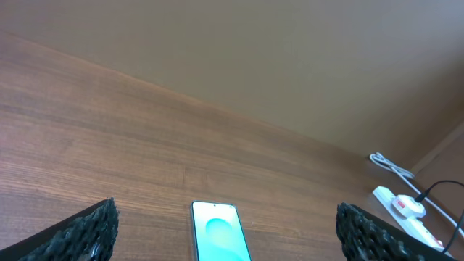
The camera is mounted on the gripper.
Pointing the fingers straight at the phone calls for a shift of one inch left and seven inches down.
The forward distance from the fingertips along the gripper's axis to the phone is five inches.
